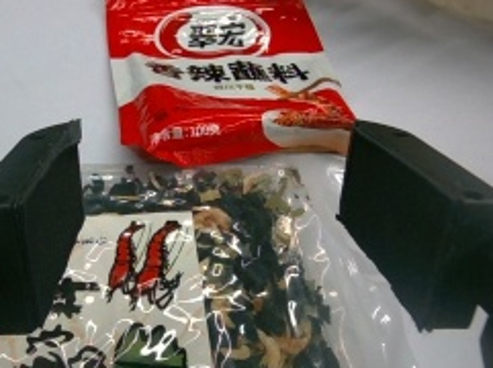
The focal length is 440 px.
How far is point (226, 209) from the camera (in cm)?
20.3
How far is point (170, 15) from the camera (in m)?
0.342
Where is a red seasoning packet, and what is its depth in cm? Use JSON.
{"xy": [228, 86], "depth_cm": 28.1}
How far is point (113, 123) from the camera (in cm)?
26.8
